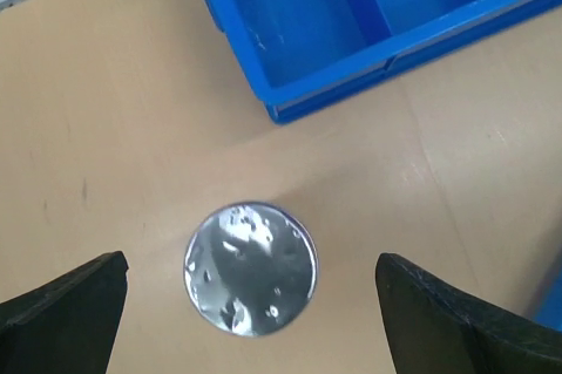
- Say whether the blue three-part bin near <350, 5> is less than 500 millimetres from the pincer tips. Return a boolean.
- true
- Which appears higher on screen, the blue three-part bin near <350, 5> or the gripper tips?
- the blue three-part bin near <350, 5>
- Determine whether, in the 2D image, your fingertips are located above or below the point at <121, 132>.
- below
